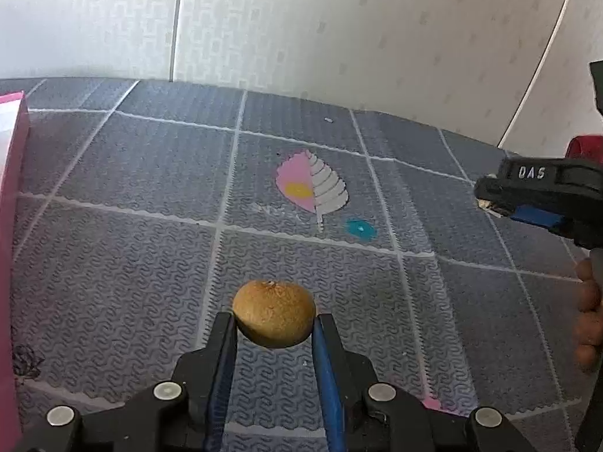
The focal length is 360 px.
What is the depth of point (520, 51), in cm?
29.1
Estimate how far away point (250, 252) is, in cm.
18.7
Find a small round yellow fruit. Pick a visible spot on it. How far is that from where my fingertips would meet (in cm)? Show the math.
Where the fingertips would meet: at (271, 322), depth ≈ 13.1 cm
Small round yellow fruit: at (273, 313), depth ≈ 11.6 cm
Ahead = object depth − fingertip depth = 11.6 − 13.1 = -1.5 cm
Right of the fingertips ≈ 0.1 cm
Down from the fingertips ≈ -0.7 cm
Straight-line distance = √(ahead² + right² + down²) = √((-1.5)² + 0.1² + (-0.7)²) = 1.7 cm
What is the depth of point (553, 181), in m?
0.140
